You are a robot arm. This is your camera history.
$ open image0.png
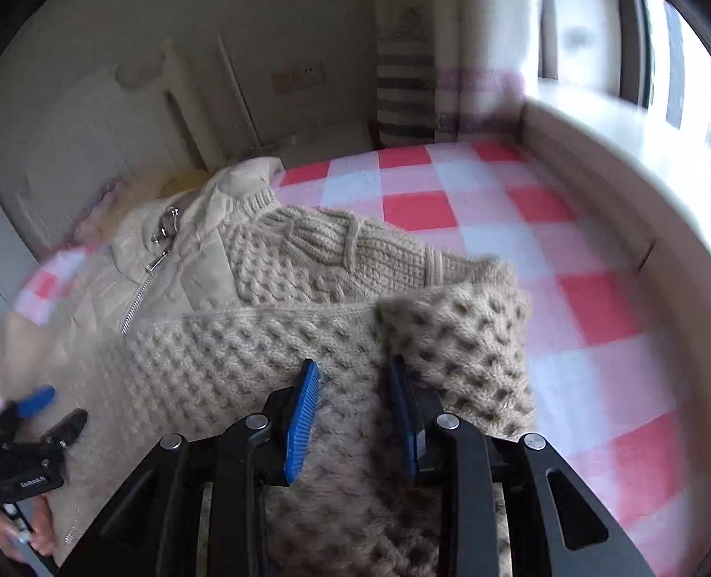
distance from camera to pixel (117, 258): 26 cm.
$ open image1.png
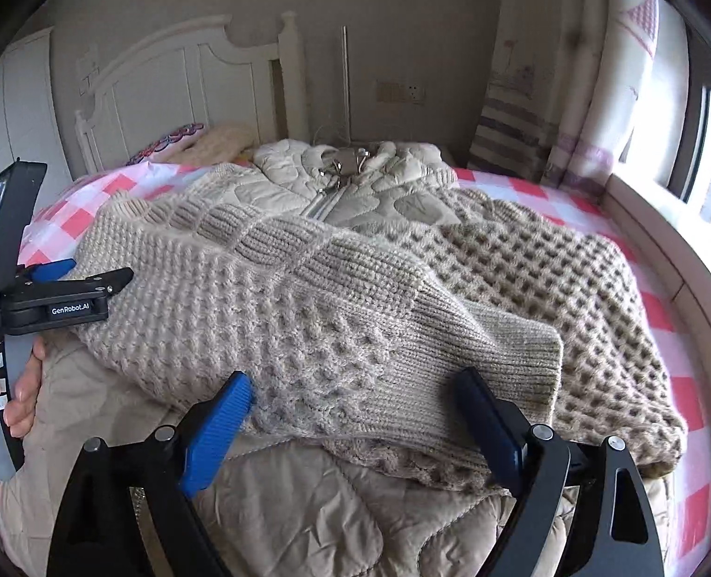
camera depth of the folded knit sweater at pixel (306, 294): 14 cm.
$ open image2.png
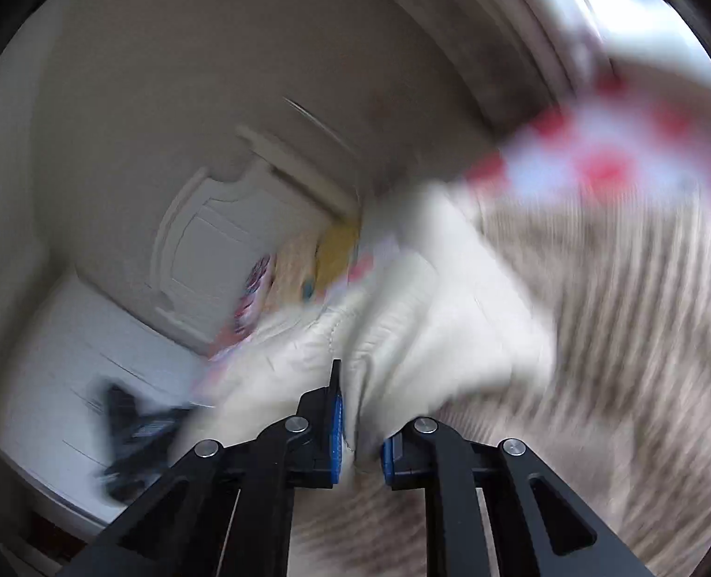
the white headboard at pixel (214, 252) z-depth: 134 cm.
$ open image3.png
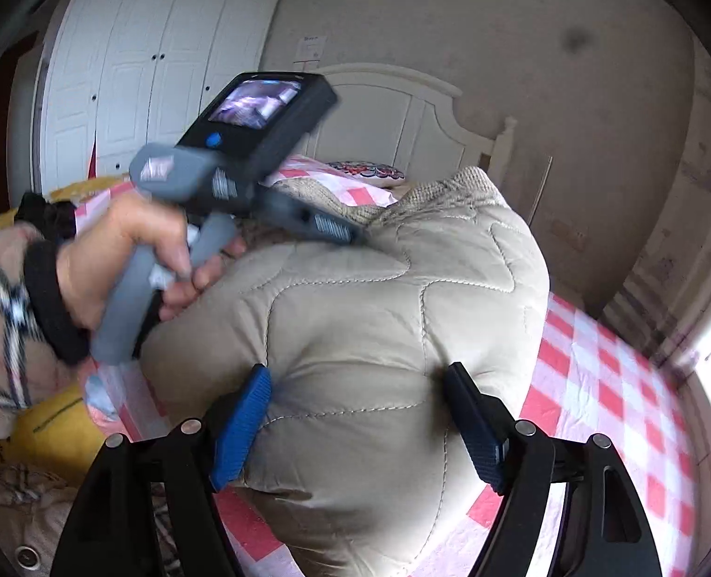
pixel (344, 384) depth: 10 cm.
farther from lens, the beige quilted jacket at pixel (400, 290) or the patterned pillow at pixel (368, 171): The patterned pillow.
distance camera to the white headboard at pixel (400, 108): 118 cm.
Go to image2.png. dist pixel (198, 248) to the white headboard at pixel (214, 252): 9 cm.
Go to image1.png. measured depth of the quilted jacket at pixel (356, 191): 27 cm.
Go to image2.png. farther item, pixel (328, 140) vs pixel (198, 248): Pixel (198, 248).
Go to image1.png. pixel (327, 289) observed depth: 14 cm.
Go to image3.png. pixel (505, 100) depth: 90 cm.
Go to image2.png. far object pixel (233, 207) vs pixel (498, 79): Pixel (233, 207).
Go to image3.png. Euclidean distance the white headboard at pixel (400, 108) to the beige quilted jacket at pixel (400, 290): 139 cm.
